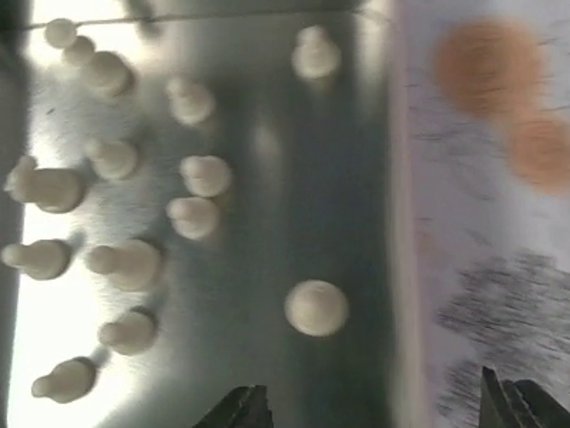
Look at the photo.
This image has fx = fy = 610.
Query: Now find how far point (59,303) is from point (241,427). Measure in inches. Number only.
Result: 7.2
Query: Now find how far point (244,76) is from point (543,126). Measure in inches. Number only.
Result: 4.8
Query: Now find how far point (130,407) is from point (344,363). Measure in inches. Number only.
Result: 3.1
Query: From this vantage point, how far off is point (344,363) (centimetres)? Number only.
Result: 22.5
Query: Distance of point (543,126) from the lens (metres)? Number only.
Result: 0.234
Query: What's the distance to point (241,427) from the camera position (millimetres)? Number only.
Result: 80
